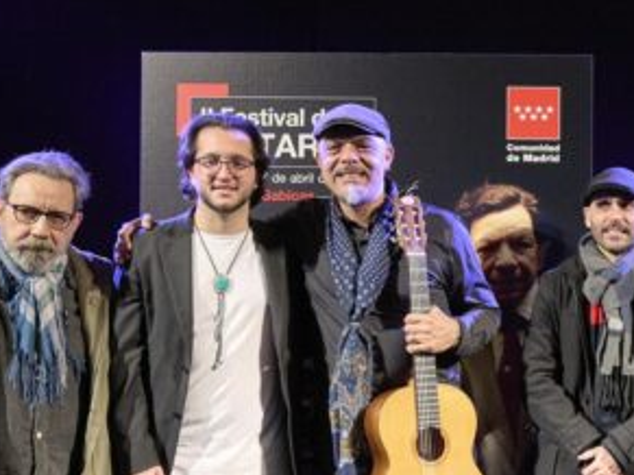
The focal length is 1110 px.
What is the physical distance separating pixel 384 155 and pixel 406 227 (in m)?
0.26

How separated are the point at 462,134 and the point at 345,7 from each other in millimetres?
2311

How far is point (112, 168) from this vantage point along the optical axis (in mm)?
6053

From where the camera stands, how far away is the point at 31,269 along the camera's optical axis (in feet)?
10.5

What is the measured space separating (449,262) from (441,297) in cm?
11

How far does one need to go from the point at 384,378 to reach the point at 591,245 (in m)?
0.73

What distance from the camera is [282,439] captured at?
3272mm

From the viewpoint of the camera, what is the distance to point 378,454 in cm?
308

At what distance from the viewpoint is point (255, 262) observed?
3.34 meters

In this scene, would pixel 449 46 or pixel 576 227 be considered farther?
pixel 449 46

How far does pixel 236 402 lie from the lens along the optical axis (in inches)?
128

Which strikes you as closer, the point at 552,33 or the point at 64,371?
the point at 64,371

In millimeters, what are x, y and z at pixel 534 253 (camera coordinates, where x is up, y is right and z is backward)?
(-51, 734, -3707)

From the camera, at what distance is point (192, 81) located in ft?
13.0

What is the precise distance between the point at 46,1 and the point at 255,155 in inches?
128

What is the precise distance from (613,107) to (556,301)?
2.71m

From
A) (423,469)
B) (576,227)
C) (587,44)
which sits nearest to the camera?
(423,469)

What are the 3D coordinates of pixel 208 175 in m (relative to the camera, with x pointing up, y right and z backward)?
(0.17, -0.30, -3.31)

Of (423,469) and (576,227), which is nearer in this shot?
(423,469)

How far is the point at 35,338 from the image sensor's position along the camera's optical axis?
10.3 feet

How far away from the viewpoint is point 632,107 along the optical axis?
18.6 feet

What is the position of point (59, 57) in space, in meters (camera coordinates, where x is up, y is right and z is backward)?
(0.91, -1.29, -6.19)

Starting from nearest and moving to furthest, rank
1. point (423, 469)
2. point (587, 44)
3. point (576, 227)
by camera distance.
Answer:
point (423, 469), point (576, 227), point (587, 44)
